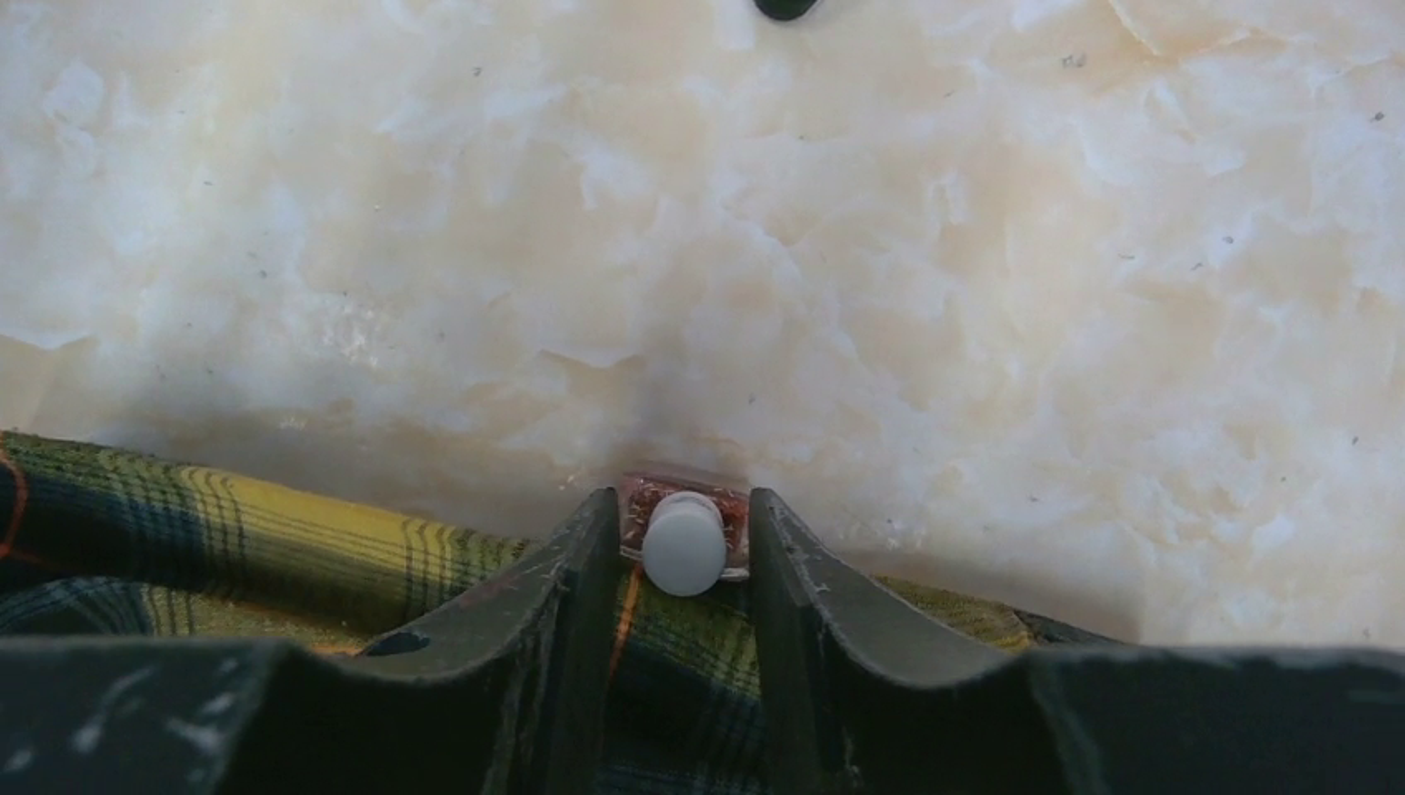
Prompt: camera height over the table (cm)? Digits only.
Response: 19.5

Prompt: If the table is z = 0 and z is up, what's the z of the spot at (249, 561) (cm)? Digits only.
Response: 3.7

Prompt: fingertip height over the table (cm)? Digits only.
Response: 4.6

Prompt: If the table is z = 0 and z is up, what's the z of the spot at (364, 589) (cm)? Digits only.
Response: 4.0

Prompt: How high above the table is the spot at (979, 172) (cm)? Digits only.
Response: 0.0

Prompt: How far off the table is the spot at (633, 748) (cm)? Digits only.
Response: 4.8

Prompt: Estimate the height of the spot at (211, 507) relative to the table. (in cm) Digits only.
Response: 4.1

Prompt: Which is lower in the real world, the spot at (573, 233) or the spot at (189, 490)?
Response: spot at (573, 233)

